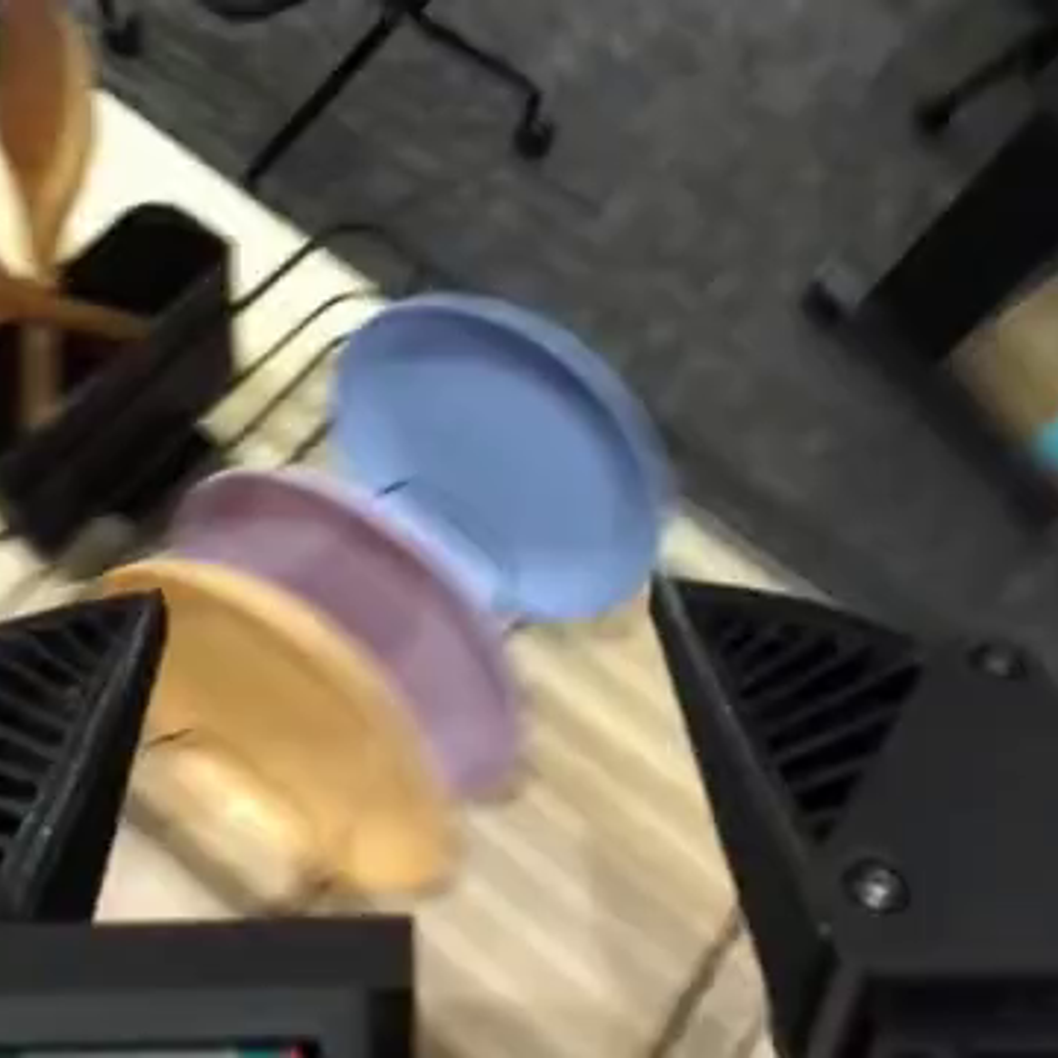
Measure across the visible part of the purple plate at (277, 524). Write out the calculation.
Real size ≈ 15.9 cm
Edges: (216, 476), (518, 733)
Size in the image = √((518 - 216)² + (733 - 476)²) = 397 px
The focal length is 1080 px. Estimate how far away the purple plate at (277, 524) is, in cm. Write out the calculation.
Depth = focal length · real size / size in the image = 1080 · 15.9 / 397 = 43.3 cm
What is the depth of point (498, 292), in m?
1.753
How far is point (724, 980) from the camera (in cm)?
50.6
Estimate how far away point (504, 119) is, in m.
1.914
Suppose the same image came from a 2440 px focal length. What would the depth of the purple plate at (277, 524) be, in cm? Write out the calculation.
Depth = focal length · real size / size in the image = 2440 · 15.9 / 397 = 97.7 cm
